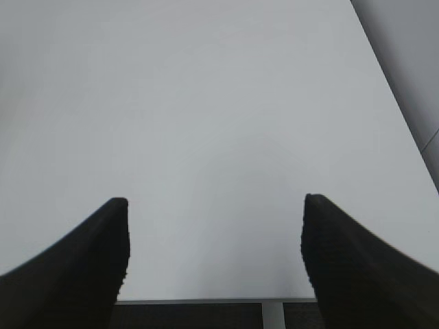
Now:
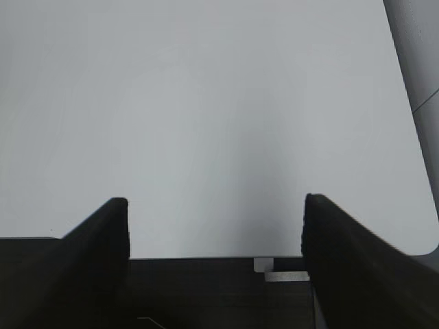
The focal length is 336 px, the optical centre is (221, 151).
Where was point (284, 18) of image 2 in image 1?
[280, 69]
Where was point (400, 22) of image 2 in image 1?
[391, 74]
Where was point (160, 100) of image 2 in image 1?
[162, 137]
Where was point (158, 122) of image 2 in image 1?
[158, 157]
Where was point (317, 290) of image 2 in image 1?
on the gripper
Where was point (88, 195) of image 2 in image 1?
hidden
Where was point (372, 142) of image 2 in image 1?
[380, 175]
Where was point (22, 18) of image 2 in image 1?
[35, 72]
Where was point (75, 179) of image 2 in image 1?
[67, 213]
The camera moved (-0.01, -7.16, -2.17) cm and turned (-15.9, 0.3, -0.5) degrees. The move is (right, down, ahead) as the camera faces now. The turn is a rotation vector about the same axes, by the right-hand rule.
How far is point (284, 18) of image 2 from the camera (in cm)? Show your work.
Match in image 1: (280, 69)
Lens distortion: small
With the camera's turn undone = (280, 69) rotated by (15.9, -0.3, 0.5) degrees = (286, -39)
Shift in y = -39 - 18 = -57 px
Pixels from centre = -39 - 151 = -190 px
Depth = (focal length * move down - pixels from centre * move ahead) / shift = (336 * (-7.16) - (-190) * (-2.17)) / (-57) = (-2405.76 - 412.3) / (-57) = -2818.06 / (-57) = 49.4 cm
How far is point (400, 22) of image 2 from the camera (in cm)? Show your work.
Match in image 1: (391, 74)
Lens distortion: small
With the camera's turn undone = (391, 74) rotated by (15.9, -0.3, 0.5) degrees = (409, -32)
Shift in y = -32 - 22 = -54 px
Pixels from centre = -32 - 151 = -183 px
Depth = (focal length * move down - pixels from centre * move ahead) / shift = (336 * (-7.16) - (-183) * (-2.17)) / (-54) = (-2405.76 - 397.11) / (-54) = -2802.87 / (-54) = 51.9 cm
